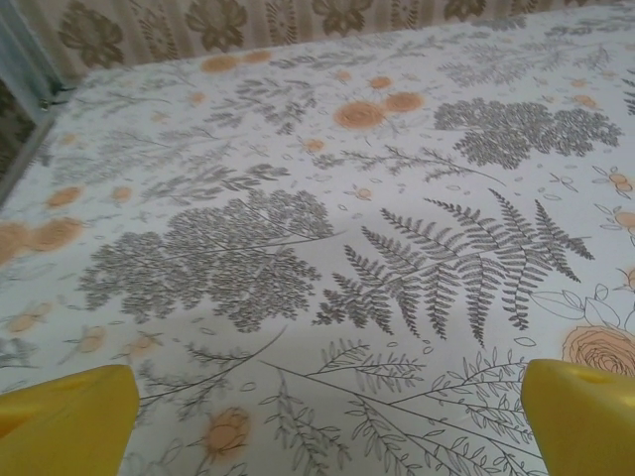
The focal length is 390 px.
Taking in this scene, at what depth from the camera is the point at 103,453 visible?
0.082 metres

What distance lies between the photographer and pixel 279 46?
458 mm

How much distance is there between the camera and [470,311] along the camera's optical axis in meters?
0.197

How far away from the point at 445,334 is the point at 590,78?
28.5 centimetres

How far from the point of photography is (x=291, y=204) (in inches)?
10.19

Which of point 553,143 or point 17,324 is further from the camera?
point 553,143

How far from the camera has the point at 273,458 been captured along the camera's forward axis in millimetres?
161

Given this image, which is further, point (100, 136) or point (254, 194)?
point (100, 136)

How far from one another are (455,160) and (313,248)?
125mm

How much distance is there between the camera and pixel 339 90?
0.349m

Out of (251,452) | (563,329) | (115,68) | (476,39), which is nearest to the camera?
(251,452)

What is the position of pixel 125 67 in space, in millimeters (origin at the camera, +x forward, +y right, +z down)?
(423, -216, -189)

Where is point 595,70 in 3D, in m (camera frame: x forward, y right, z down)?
(0.334, 0.240, -0.147)

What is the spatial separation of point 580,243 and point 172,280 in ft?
0.776

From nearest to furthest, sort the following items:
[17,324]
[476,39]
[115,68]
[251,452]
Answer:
[251,452]
[17,324]
[476,39]
[115,68]

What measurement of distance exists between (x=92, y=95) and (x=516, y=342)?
1.405ft

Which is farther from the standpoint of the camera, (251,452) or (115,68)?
(115,68)

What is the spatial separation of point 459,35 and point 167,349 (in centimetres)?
40.7

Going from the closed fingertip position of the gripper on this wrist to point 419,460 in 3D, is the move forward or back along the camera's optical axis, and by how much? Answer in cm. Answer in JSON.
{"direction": "forward", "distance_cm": 6.2}

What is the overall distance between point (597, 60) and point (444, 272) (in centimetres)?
28.7

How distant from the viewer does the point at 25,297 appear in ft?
0.746

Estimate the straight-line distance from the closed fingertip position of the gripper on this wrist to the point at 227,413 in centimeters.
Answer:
10.2

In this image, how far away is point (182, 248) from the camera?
9.52 inches

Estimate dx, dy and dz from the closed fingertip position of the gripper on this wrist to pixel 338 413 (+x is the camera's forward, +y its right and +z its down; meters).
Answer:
(0.077, 0.006, 0.043)

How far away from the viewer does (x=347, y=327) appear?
19.7 centimetres

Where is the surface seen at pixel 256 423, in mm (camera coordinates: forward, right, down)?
(170, -29, 82)

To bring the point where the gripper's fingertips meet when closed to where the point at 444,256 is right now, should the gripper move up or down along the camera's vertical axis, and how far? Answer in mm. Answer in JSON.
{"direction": "up", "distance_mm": 24}
